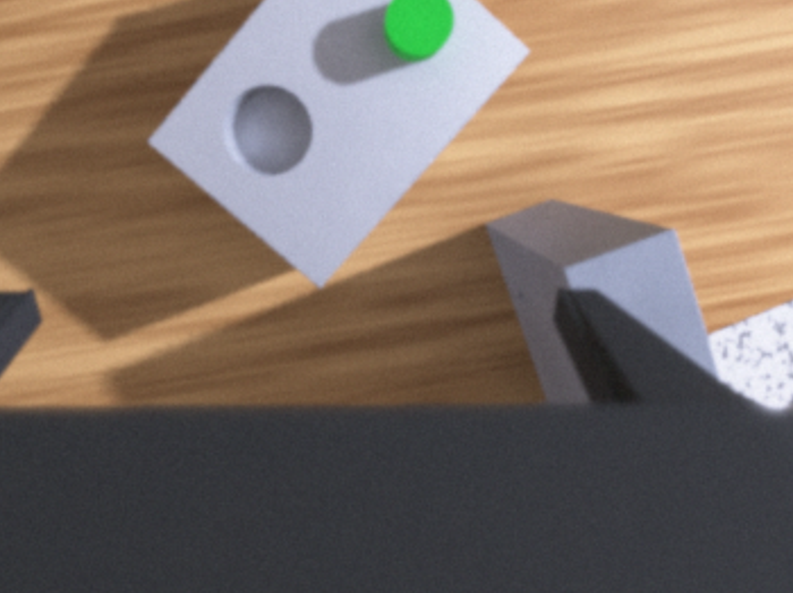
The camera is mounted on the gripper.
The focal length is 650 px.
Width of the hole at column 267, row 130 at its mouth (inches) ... 1 in
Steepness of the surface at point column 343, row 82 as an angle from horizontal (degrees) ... 0 degrees
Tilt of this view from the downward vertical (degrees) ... 13 degrees
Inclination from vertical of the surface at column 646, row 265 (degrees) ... 90 degrees
